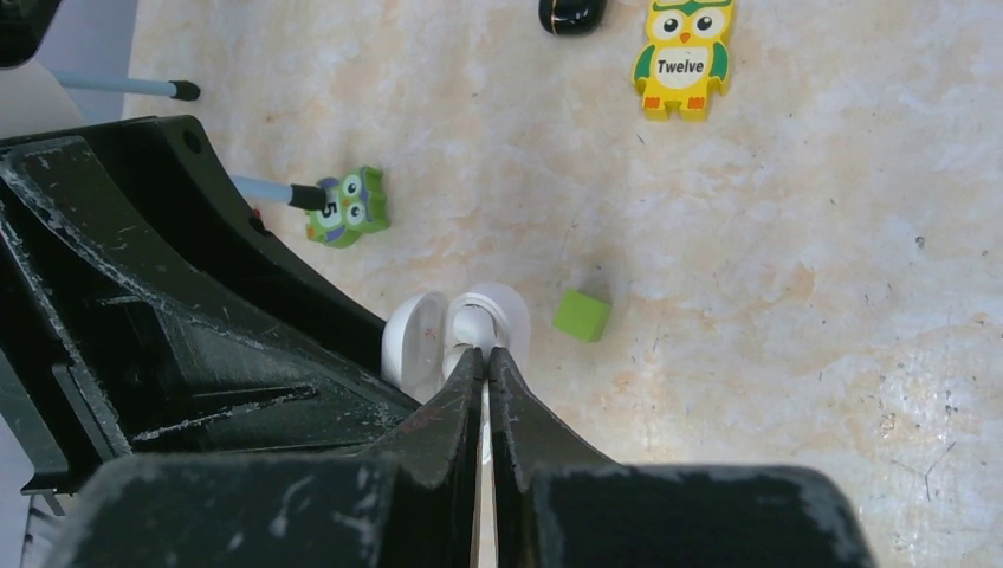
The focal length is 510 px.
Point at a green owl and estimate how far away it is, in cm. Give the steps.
Position in the image: (353, 215)
Edges: (307, 221), (386, 196)
Span in pixels = √((386 - 307)² + (221 - 196)²) = 83 px
Real span ≈ 6.9 cm
Distance = focal length × real span / span in pixels = 510 × 6.9 / 83 = 42.4 cm
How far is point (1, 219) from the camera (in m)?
0.110
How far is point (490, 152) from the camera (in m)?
0.367
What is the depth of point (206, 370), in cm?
14.5
